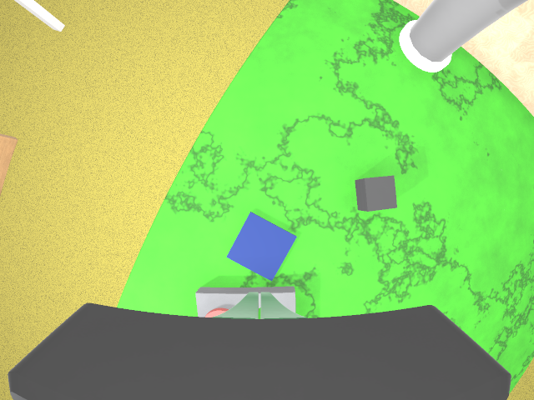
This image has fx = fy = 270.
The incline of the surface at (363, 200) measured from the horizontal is 89 deg.
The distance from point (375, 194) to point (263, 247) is 15.1 cm.
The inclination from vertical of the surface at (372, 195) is 90 deg.
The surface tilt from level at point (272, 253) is 0 deg.
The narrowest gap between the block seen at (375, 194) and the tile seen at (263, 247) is 8.7 cm.
